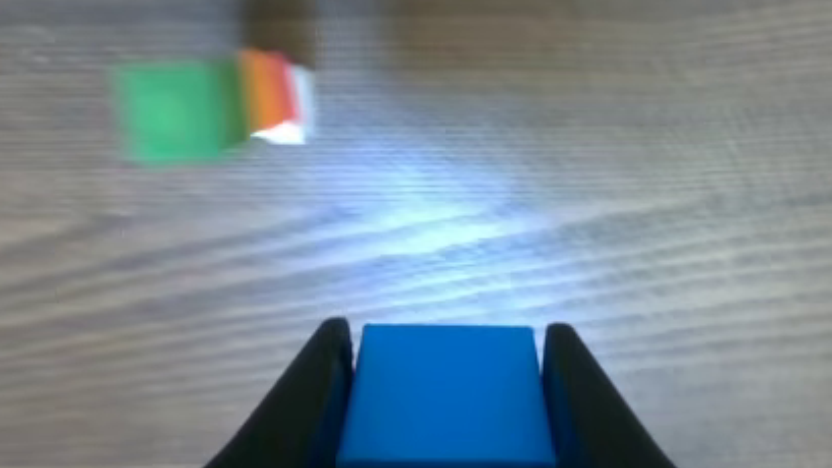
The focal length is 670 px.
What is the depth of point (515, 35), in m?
0.27
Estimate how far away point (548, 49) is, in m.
0.27
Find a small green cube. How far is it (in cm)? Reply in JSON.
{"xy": [190, 129], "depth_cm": 18.2}
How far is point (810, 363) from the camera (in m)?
0.29
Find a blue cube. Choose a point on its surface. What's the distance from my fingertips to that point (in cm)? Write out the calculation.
Where the fingertips would meet: at (444, 360), depth ~ 9.9 cm
Blue cube: at (470, 371), depth ~ 8.4 cm
Forward = object depth - fingertip depth = 8.4 - 9.9 = -1.5 cm
Right of the fingertips ~ 0.3 cm
Down from the fingertips ~ -0.3 cm
Straight-line distance = sqrt(forward**2 + right**2 + down**2) = sqrt((-1.5)**2 + 0.3**2 + (-0.3)**2) = 1.6 cm
